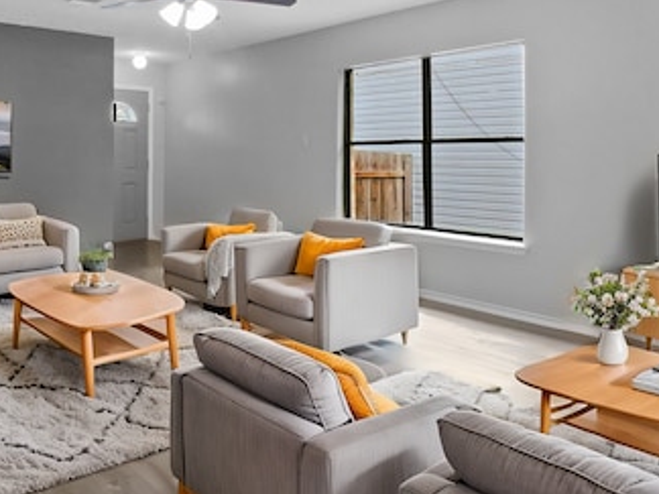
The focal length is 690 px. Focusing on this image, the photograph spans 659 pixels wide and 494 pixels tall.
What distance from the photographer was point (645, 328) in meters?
4.66

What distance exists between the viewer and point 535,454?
1457 millimetres

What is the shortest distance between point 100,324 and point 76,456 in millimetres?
920

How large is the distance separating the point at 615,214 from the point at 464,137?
1593 millimetres

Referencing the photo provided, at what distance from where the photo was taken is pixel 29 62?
709 cm

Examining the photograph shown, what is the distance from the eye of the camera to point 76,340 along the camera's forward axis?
3995 millimetres

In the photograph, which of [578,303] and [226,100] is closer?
[578,303]

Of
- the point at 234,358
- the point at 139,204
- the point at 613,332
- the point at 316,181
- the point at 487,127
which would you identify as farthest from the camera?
the point at 139,204

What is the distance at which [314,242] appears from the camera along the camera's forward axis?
204 inches

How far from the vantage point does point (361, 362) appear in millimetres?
4524

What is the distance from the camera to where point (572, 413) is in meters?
3.35

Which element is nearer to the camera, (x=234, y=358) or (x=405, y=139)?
(x=234, y=358)

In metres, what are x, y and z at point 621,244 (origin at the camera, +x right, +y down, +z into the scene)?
(2.05, 0.00, 5.23)

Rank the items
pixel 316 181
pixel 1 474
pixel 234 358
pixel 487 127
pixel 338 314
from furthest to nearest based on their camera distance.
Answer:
pixel 316 181 → pixel 487 127 → pixel 338 314 → pixel 1 474 → pixel 234 358

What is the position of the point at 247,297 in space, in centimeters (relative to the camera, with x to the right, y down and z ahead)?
(-61, 37, 498)

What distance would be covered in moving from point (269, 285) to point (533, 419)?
198cm

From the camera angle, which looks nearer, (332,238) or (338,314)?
(338,314)

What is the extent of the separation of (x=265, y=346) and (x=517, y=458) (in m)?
0.92

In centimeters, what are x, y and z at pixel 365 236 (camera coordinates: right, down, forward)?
(24, -7, 514)

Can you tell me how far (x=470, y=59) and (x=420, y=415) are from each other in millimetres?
4819

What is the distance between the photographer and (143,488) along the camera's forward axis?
2.72m

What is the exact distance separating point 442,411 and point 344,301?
7.73ft

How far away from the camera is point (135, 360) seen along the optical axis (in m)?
4.27
